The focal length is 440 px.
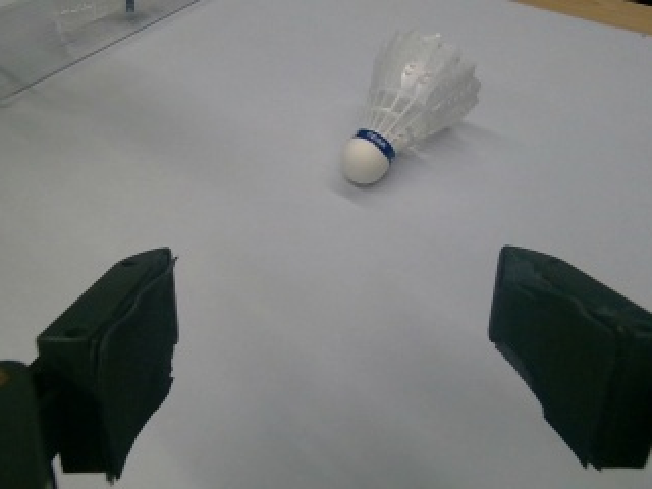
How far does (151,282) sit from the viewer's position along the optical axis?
81 millimetres

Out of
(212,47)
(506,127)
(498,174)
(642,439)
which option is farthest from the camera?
(212,47)

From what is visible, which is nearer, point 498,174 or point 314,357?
point 314,357

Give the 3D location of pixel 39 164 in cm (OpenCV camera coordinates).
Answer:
(-17.7, -5.0, 26.1)

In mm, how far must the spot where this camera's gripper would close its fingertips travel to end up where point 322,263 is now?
101

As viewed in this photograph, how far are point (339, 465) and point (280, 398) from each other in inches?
1.29

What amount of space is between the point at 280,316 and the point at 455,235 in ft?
0.32

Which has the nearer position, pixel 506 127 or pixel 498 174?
pixel 498 174

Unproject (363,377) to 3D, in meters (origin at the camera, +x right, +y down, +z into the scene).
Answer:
(0.015, 0.053, 0.178)

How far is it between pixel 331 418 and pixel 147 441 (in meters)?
0.07

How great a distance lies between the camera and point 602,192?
0.24 meters

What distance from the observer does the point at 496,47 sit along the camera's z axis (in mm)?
335

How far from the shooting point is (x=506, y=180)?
0.815 feet

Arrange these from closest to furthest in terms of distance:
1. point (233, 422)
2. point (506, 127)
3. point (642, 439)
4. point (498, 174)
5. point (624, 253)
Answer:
point (642, 439) → point (233, 422) → point (624, 253) → point (498, 174) → point (506, 127)

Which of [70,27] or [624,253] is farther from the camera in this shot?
[70,27]

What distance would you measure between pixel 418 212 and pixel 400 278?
0.04m

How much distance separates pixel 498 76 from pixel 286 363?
248 millimetres

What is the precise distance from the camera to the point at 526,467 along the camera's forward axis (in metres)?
0.16

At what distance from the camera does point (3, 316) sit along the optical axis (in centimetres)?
19.4

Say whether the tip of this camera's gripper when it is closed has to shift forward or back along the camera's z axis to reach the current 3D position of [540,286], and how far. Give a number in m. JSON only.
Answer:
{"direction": "back", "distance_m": 0.029}

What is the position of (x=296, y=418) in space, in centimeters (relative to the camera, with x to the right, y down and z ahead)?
(-1.2, 6.7, 16.8)

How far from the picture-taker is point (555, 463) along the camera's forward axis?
0.16 metres

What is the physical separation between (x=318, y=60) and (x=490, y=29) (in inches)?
5.45

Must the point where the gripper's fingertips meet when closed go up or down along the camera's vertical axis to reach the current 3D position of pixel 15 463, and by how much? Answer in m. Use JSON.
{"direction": "down", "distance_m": 0.018}

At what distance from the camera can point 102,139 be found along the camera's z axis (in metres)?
0.27

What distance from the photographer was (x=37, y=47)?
346mm

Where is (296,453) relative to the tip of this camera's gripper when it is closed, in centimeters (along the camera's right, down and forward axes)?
(-1.2, 7.0, 4.8)
